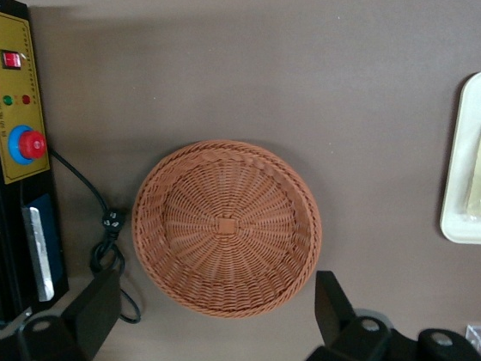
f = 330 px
Give me the width of the reddish-brown woven basket, please. Give it in centimetres. No need to be exact.
Answer: 29 cm.
Estimate the camera's range to the reddish-brown woven basket. Give it in centimetres. No need to be exact.
Answer: 55 cm.
